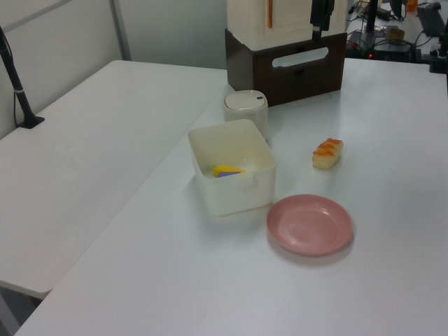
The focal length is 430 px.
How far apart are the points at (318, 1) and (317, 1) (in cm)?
0.2
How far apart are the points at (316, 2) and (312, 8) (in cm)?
1.4
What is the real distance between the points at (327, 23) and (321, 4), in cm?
13.3
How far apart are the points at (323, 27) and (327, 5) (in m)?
0.103
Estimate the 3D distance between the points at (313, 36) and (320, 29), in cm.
2.2
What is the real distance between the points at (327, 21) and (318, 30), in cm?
10.0
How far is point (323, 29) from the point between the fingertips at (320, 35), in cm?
4.4
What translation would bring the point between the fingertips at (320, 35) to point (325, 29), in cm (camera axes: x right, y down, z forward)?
2.0, -2.6, 3.0
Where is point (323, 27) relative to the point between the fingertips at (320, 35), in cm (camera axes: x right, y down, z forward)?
1.6, -3.0, 3.0
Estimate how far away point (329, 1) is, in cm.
103.9
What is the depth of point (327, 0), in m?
1.041
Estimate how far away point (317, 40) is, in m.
1.069
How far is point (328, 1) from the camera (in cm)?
103.9
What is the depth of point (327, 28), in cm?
113.5
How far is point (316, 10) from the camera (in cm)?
101.3
